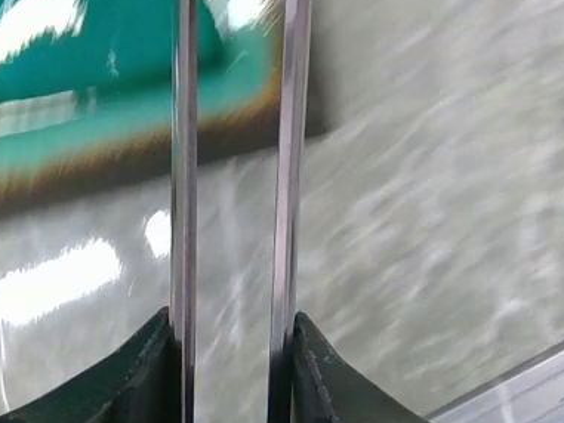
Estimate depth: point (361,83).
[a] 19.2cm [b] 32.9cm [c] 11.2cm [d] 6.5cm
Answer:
[b]
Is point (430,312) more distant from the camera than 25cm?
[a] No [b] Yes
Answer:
[b]
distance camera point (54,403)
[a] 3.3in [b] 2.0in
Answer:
[a]
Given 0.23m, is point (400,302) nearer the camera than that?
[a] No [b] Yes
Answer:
[a]
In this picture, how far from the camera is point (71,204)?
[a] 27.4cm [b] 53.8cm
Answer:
[a]
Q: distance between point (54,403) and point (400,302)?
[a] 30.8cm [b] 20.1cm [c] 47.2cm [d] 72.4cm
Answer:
[a]
